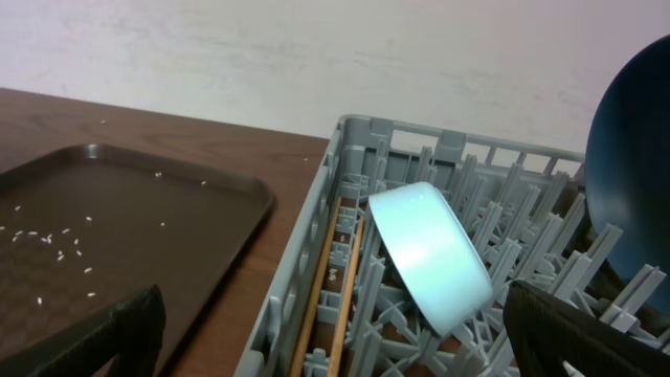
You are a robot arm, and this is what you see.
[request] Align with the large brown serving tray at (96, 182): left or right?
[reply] Should be left.
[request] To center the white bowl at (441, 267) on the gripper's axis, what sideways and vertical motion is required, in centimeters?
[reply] To center the white bowl at (441, 267) on the tool axis, the gripper moves 6.9 cm to the right and 6.4 cm down.
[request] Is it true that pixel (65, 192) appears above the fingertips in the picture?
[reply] Yes.
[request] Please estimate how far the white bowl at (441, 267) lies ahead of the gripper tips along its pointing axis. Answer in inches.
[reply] 4.0 in.
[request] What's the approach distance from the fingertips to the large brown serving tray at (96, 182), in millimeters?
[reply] Approx. 303 mm.
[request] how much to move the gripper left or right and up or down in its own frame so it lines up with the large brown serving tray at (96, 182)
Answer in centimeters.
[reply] Go 28.9 cm to the left and 9.5 cm down.
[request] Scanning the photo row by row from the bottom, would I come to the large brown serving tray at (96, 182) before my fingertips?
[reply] No.
